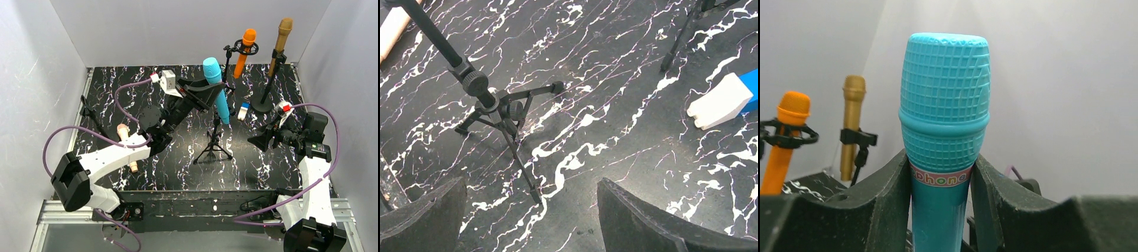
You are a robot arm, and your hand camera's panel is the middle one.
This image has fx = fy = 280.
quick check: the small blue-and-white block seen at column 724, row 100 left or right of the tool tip right
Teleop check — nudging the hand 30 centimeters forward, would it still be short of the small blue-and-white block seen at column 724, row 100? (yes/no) no
